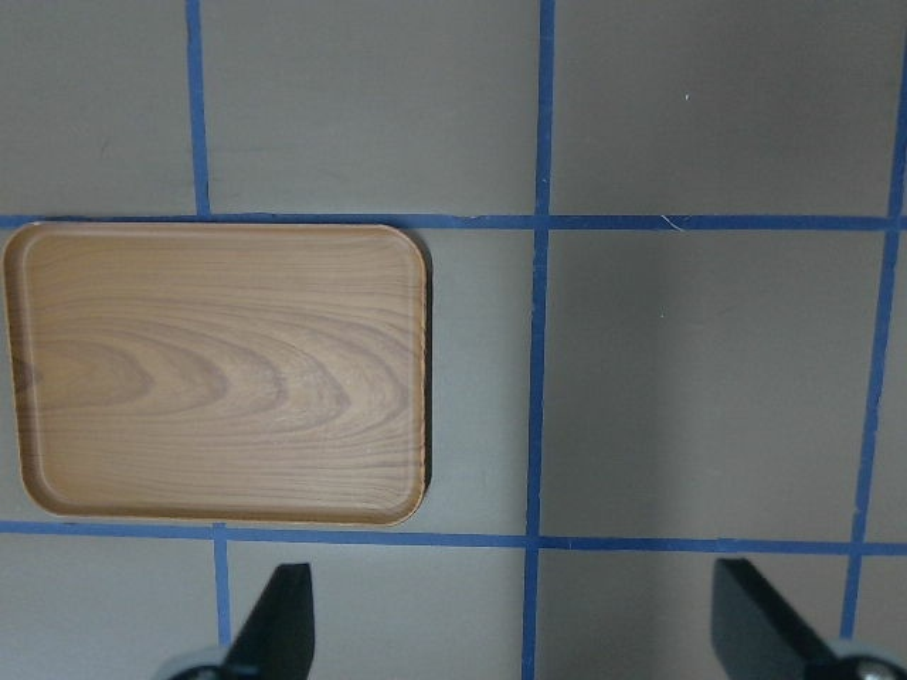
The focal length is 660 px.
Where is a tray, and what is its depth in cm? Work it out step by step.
Pixel: (213, 371)
Edges: (13, 371), (426, 375)
Size in the image = √((426 − 13)² + (375 − 371)²) = 413 px
True size ≈ 31.1 cm
Depth = focal length × true size / size in the image = 660 × 31.1 / 413 = 49.7 cm
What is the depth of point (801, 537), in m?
0.49
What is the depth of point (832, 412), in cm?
47.6
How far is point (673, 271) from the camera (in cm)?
46.5
